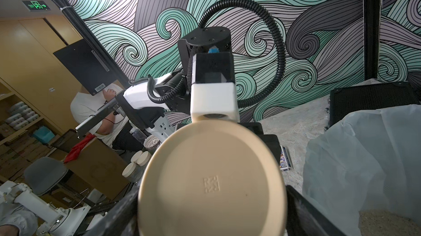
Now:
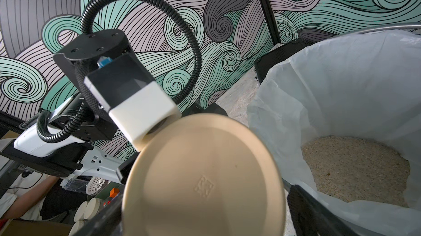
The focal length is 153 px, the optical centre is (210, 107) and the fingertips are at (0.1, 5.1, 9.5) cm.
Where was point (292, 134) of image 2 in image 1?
[353, 193]
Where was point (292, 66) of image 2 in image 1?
[383, 119]
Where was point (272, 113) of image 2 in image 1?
[337, 161]
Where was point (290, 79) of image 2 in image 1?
[375, 132]
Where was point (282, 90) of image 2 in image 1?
[359, 142]
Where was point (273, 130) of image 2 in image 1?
[331, 178]
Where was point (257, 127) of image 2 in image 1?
[313, 168]
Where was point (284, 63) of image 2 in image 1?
[373, 112]
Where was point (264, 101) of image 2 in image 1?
[330, 144]
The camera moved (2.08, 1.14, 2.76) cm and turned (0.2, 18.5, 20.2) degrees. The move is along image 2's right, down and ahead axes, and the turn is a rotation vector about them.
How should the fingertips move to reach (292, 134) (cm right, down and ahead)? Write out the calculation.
Same point in image 1: (353, 193)
Lens distortion: small
With the camera's turn undone = (353, 193) rotated by (-0.2, -18.5, -20.2) degrees = (296, 140)
Shift in y = 140 - 134 = 6 px, too small to triangulate
Depth by eye ≈ 27.4 cm
Right of the camera ≈ 14.5 cm
Down from the camera ≈ 4.5 cm
Offset = (right, down, depth) - fingertips = (14.5, 4.5, 27.4) - (0.1, 5.1, 9.5) = (14.4, -0.6, 17.9) cm
Is that point where the fingertips would close? no
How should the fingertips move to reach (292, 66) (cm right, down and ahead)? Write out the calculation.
Same point in image 1: (383, 119)
Lens distortion: small, but non-square pixels can throw off triangulation
Depth by eye ≈ 28.3 cm
Right of the camera ≈ 14.9 cm
Down from the camera ≈ -7.1 cm
Offset = (right, down, depth) - fingertips = (14.9, -7.1, 28.3) - (0.1, 5.1, 9.5) = (14.8, -12.2, 18.8) cm
Is that point where the fingertips would close? no
